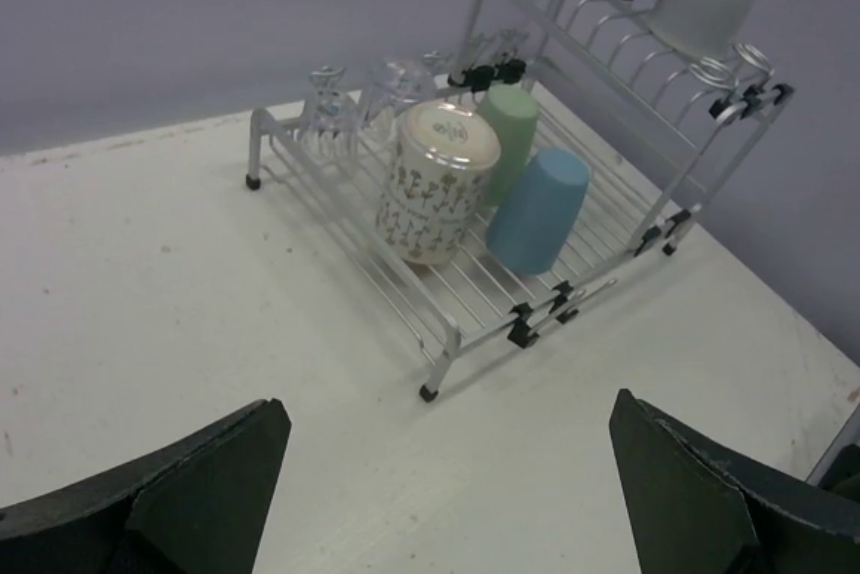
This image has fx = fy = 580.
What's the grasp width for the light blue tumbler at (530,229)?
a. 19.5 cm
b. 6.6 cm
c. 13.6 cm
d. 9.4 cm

b

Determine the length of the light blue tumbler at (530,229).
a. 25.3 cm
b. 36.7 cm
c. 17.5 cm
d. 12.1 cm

d

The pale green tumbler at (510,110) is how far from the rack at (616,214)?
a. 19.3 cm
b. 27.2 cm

b

